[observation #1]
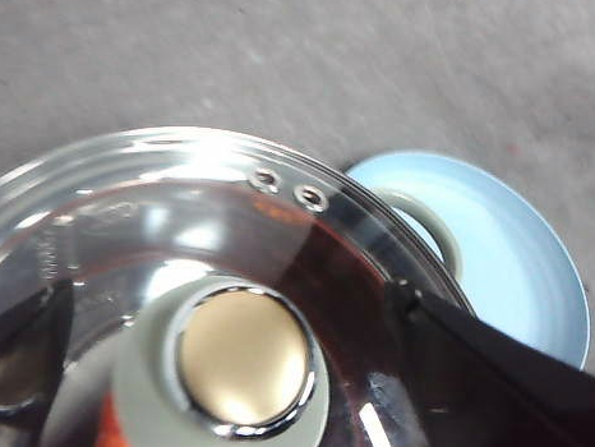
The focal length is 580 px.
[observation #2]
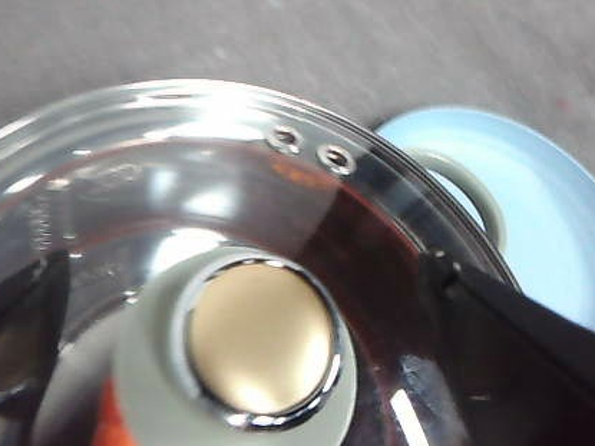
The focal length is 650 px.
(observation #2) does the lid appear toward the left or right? Left.
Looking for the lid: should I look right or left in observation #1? Left.
